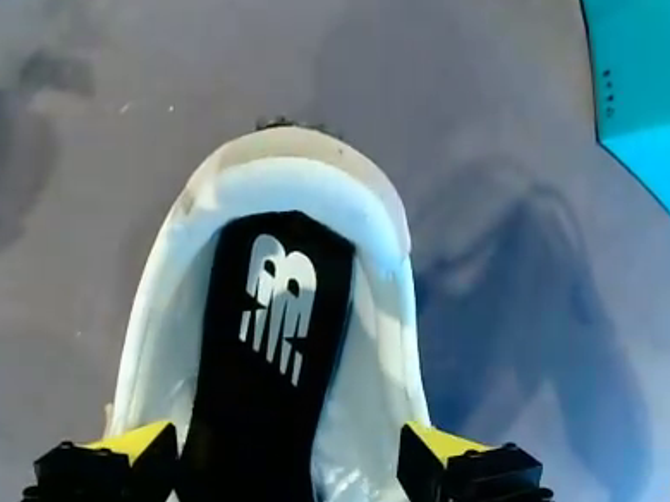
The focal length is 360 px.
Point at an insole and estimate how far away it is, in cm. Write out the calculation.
Pixel: (279, 284)
Edge pixels: (197, 391), (322, 404)
Size in the image = √((322 − 197)² + (404 − 391)²) = 126 px
Physical size ≈ 5.4 cm
Distance from the camera = focal length × physical size ÷ size in the image = 360 × 5.4 ÷ 126 = 15.4 cm
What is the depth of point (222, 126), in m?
0.172
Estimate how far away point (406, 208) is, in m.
0.185
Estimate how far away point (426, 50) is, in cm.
17.4
